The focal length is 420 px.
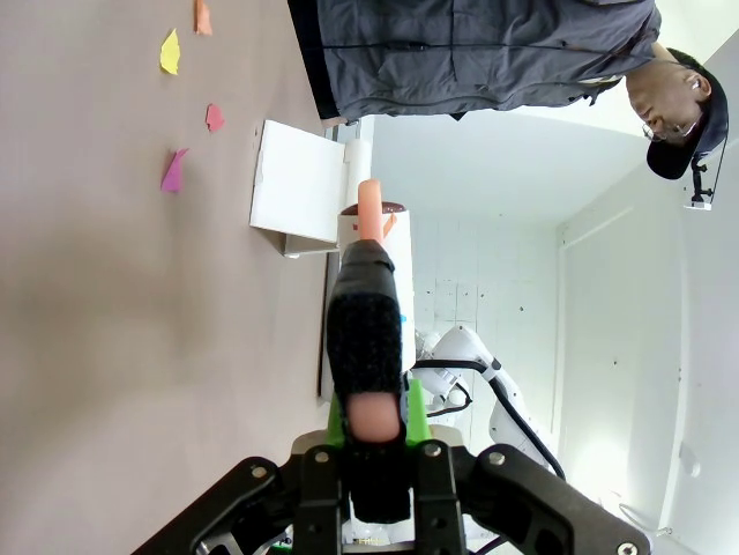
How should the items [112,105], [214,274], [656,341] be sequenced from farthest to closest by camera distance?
[656,341] > [214,274] > [112,105]

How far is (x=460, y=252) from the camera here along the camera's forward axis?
402.5cm

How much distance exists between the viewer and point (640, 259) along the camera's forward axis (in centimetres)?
264.8

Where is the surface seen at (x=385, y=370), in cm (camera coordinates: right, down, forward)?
(0.2, 1.7, 10.0)

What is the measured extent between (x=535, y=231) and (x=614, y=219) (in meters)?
1.020

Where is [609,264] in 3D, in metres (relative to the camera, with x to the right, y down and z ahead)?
(1.902, -0.286, 3.071)

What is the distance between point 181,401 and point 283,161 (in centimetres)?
22.3

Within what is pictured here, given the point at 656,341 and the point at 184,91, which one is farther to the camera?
the point at 656,341

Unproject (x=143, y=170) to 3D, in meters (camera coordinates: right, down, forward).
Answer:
(-0.117, -0.064, 0.179)

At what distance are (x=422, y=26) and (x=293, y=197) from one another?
1.317 ft

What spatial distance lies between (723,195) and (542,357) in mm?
2399

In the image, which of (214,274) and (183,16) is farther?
(214,274)

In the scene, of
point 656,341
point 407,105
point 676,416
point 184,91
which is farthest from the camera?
point 656,341

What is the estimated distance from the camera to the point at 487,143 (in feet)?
9.879

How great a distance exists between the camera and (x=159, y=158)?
0.629 feet

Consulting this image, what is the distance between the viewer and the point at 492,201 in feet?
11.912

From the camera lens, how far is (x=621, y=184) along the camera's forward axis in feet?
9.498

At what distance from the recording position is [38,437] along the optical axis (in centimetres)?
11.2

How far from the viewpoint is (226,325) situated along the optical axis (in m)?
0.307

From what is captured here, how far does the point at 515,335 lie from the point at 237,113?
3924 mm

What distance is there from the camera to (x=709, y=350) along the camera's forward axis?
6.167ft

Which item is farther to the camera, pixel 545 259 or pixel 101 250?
pixel 545 259

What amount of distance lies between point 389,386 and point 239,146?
27.0cm
